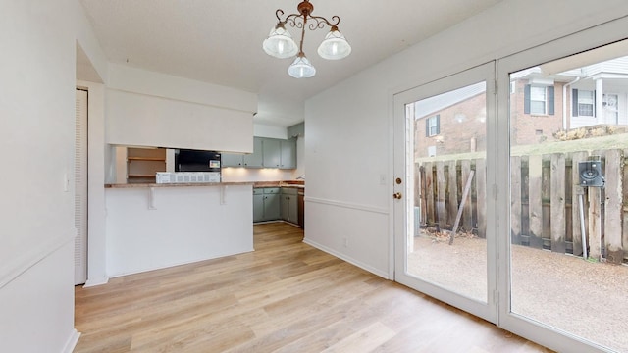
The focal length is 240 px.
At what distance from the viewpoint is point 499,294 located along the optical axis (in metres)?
1.88

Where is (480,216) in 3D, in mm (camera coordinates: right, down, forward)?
(1450, 346, 2062)

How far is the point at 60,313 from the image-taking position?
1.51m

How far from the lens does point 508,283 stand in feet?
6.06

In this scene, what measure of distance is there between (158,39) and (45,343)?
254 cm

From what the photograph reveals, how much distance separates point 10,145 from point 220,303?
1843mm

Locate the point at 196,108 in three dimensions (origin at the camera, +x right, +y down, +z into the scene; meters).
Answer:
(-1.71, -0.99, 3.45)

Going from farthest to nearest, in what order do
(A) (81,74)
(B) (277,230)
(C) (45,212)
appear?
(B) (277,230)
(A) (81,74)
(C) (45,212)

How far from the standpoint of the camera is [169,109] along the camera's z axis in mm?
3250

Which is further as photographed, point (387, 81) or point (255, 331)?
point (387, 81)

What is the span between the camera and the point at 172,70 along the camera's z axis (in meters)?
3.05

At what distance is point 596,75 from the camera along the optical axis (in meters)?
1.57

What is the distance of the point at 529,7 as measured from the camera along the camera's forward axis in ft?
5.65

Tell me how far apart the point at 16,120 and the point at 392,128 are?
2800mm

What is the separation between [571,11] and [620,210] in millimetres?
1315

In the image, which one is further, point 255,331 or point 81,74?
point 81,74

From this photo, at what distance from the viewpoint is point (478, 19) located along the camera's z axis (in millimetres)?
2006

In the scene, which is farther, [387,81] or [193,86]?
[193,86]

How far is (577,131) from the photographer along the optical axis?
163 cm

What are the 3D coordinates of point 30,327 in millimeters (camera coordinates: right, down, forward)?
(-1422, 756, 1188)

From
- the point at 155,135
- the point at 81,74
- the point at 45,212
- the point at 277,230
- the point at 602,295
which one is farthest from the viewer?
the point at 277,230

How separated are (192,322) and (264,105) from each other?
3726 millimetres

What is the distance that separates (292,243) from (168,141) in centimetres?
250
